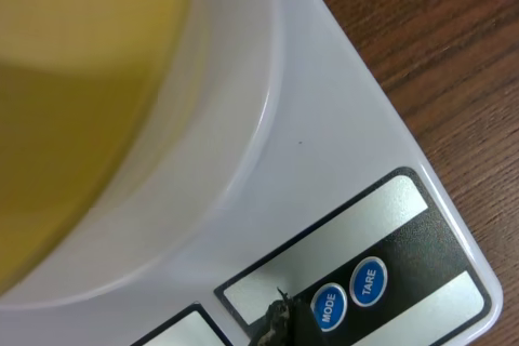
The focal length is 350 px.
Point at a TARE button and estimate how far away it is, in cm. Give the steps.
Location: (367, 284)
Edges: (359, 305), (378, 258)
Span in pixels = sqrt((378 - 359)**2 + (305 - 258)**2) = 51 px
Physical span ~ 1.6 cm
Distance = focal length * physical span / span in pixels = 350 * 1.6 / 51 = 11.0 cm
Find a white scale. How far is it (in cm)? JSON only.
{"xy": [341, 204], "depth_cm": 10.3}
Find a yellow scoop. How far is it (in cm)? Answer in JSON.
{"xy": [60, 61], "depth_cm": 8.4}
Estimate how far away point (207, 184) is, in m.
0.089
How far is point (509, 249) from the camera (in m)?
0.125
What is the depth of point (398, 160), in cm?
10.3
